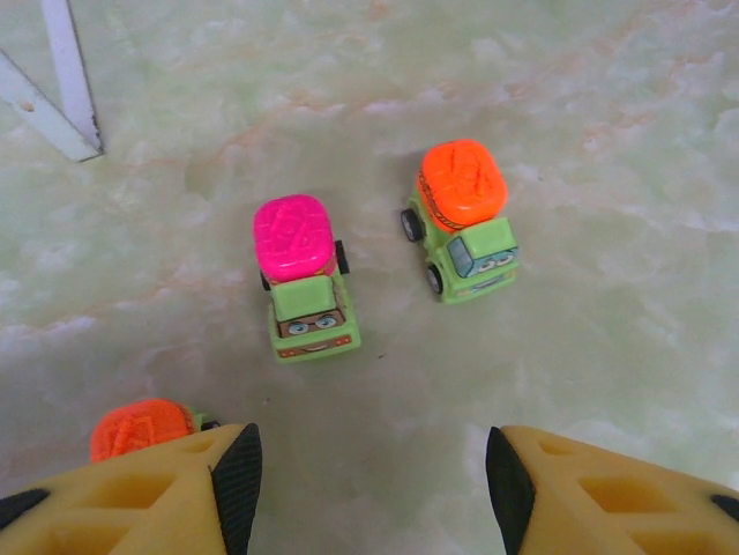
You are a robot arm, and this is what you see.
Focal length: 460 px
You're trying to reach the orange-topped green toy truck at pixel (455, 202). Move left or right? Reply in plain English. For the orange-topped green toy truck at pixel (455, 202), it's right.
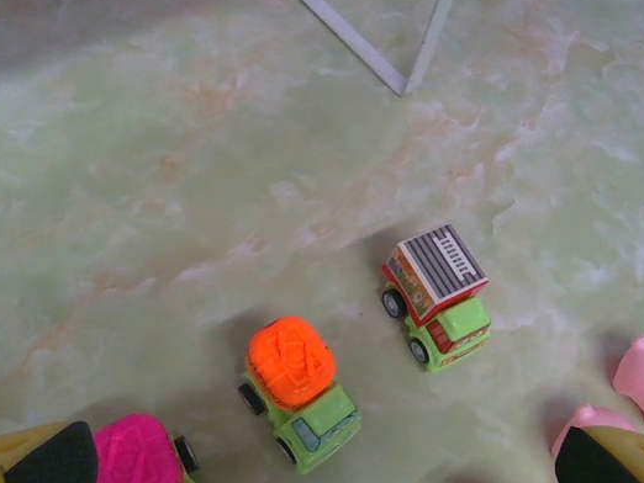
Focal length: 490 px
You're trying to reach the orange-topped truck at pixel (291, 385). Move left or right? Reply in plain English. For the orange-topped truck at pixel (291, 385), it's left.
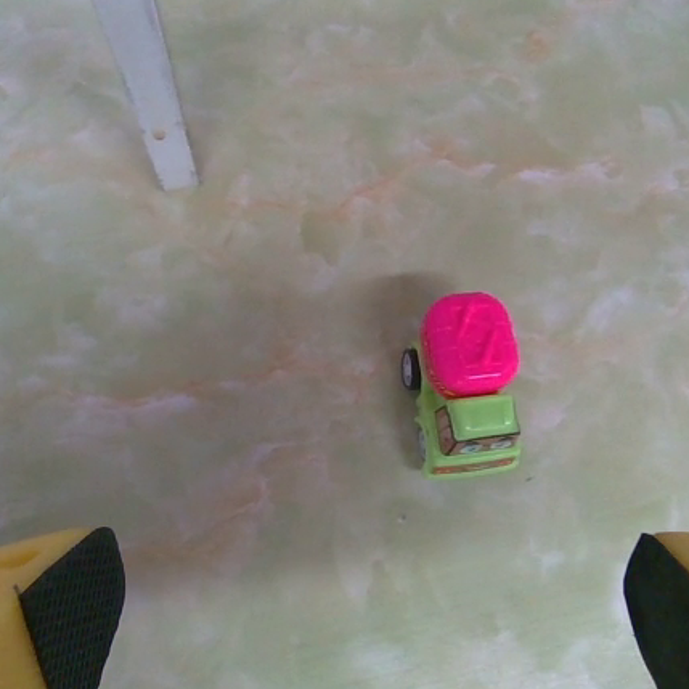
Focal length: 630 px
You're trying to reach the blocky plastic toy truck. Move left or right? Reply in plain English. For the blocky plastic toy truck, it's right.
